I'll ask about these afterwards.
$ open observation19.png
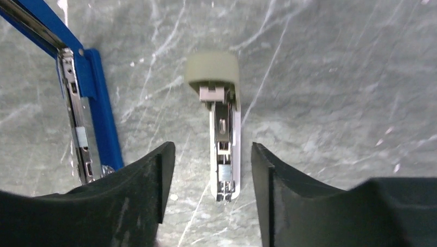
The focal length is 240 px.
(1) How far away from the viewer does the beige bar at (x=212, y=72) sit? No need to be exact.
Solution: Around 5 in.
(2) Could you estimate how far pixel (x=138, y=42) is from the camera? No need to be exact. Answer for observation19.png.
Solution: Around 9 in.
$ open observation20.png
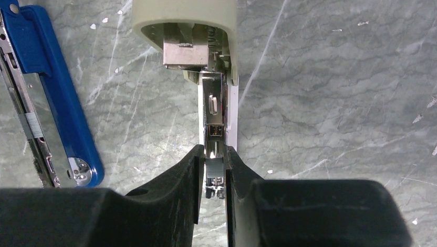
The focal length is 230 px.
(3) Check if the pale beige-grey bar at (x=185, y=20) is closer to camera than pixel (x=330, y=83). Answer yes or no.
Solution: Yes.
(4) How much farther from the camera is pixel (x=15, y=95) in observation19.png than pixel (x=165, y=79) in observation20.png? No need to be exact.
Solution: 3 in.
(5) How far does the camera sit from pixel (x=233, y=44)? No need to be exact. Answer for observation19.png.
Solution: Around 9 in.
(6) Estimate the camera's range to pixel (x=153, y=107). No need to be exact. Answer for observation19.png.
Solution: Around 10 in.
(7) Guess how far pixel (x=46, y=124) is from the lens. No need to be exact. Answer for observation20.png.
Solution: Around 7 in.
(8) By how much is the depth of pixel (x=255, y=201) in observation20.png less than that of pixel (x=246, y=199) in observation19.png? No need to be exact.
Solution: 8 in.
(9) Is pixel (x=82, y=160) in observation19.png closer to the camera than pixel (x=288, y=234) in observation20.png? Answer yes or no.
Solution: No.
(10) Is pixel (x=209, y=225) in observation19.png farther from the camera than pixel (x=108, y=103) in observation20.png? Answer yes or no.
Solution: Yes.
